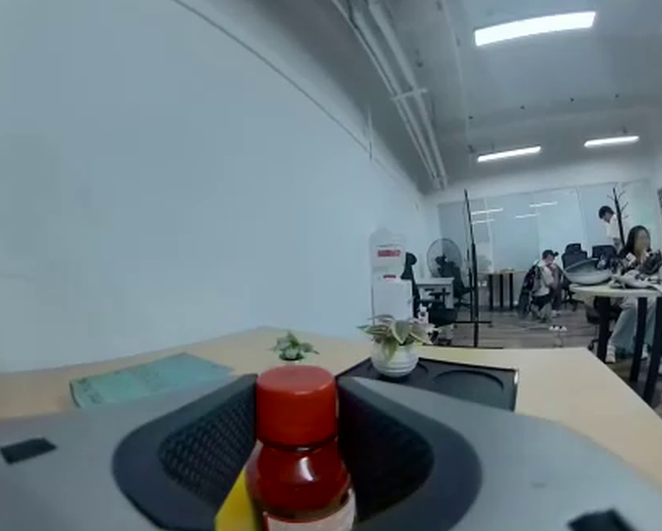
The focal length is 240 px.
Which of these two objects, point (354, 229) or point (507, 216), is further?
point (507, 216)

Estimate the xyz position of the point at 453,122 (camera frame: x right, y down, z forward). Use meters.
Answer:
(2.591, -2.873, 4.394)

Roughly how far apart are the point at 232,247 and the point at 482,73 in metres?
4.48

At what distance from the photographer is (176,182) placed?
709mm

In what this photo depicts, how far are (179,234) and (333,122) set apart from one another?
166.7 cm

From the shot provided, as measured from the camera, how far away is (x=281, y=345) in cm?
47.9

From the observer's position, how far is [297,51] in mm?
1488

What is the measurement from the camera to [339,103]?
79.21 inches

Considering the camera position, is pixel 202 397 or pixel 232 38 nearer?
pixel 202 397

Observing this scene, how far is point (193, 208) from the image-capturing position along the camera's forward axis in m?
0.77

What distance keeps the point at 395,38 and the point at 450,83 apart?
231.7cm

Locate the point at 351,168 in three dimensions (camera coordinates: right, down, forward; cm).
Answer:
(19.1, -85.4, 206.6)

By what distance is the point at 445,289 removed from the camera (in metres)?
3.17

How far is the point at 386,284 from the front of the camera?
2.20 m

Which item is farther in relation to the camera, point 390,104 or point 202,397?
point 390,104

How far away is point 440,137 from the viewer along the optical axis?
15.869ft

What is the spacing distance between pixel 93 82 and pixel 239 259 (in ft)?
2.72
